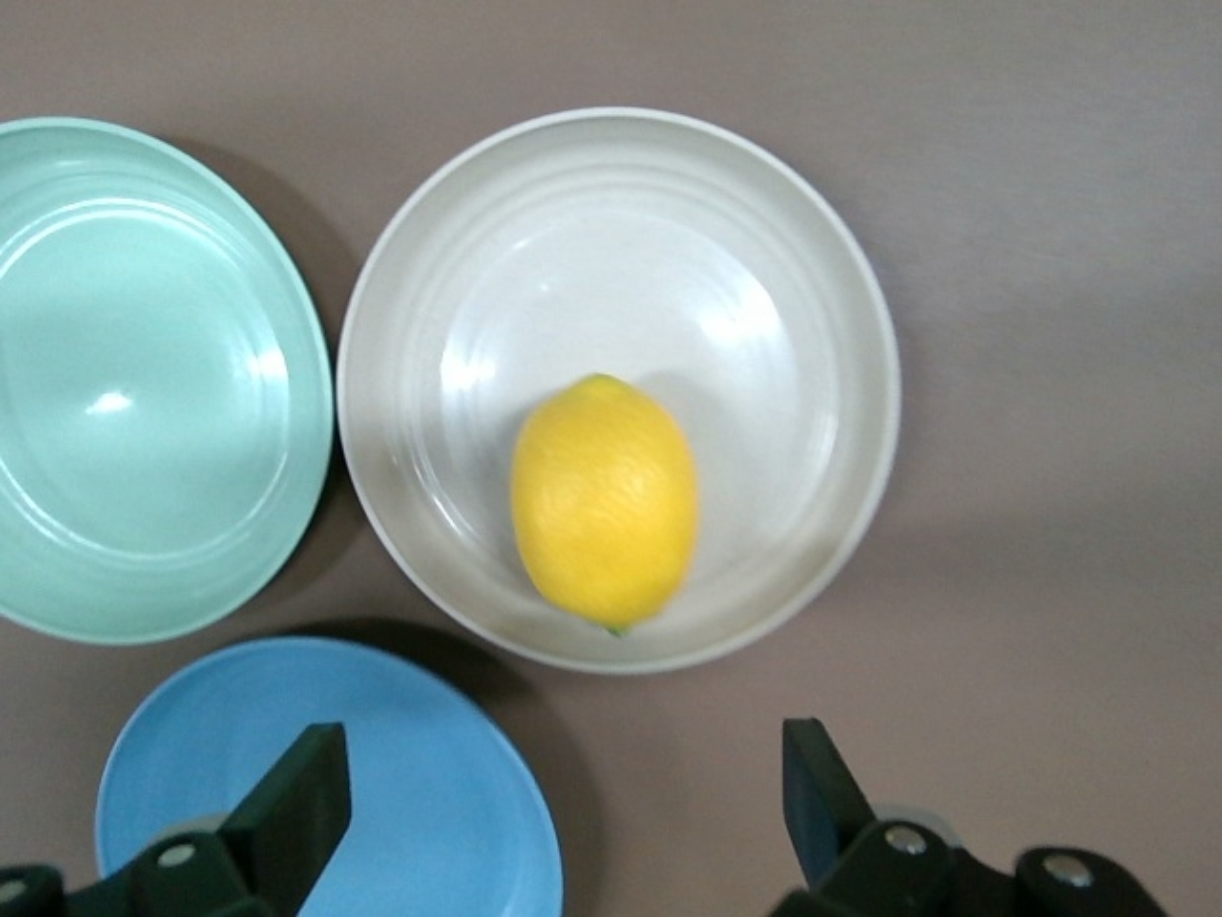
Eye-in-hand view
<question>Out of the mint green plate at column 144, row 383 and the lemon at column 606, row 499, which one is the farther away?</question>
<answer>The farther one is the mint green plate.</answer>
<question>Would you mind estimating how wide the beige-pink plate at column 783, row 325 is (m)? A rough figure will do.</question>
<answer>About 0.19m across.</answer>
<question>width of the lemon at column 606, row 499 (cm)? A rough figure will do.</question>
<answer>About 6cm, judging by the image.</answer>
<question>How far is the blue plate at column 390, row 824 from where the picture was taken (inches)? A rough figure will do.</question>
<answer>The depth is 12in.</answer>
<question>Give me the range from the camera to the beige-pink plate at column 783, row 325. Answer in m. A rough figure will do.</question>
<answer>0.26m or so.</answer>
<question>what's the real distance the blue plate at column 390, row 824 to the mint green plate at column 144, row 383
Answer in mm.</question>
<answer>Best guess: 202mm.</answer>
